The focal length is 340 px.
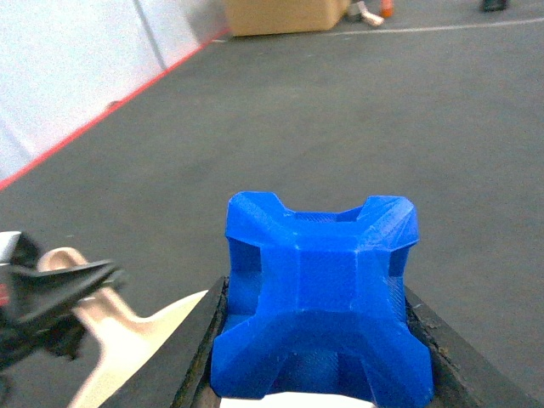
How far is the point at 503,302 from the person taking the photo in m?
0.398

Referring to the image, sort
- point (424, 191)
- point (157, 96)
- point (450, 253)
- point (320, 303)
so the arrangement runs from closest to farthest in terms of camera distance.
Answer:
point (320, 303) → point (450, 253) → point (424, 191) → point (157, 96)

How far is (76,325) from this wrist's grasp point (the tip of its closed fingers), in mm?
279

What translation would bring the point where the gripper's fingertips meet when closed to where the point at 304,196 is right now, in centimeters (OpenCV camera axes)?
(4.0, -4.9, 50.9)

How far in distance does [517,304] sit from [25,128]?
1.164 metres

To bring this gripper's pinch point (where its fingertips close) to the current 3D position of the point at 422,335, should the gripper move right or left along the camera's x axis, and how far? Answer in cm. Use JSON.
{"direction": "right", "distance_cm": 2.4}

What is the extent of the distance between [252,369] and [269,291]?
1.6cm

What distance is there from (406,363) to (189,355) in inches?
1.77

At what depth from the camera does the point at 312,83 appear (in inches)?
38.19

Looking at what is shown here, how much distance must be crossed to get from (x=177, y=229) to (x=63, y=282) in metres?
0.325

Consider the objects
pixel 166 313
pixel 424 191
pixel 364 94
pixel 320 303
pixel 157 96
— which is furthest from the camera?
pixel 157 96

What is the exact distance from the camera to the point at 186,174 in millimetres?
741

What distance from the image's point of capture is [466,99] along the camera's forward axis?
75.6 cm

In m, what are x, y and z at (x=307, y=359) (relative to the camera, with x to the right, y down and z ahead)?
(0.007, 0.033, 0.075)

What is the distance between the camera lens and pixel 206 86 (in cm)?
111.7

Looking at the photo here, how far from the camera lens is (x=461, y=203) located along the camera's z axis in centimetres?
53.1

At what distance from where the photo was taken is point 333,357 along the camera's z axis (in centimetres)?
7.5

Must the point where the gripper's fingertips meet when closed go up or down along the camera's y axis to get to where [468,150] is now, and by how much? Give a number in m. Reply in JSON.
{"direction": "up", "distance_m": 0.135}

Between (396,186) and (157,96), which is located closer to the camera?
(396,186)

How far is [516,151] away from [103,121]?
1.097m

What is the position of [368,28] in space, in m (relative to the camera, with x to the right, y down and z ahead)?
(0.333, -0.668, 1.230)

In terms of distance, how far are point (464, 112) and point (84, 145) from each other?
0.977 meters

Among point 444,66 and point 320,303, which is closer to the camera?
point 320,303

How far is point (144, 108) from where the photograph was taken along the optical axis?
3.546 feet

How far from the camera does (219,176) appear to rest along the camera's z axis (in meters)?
0.710

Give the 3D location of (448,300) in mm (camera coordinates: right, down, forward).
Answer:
(210, 109, 414)

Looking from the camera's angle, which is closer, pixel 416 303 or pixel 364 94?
pixel 416 303
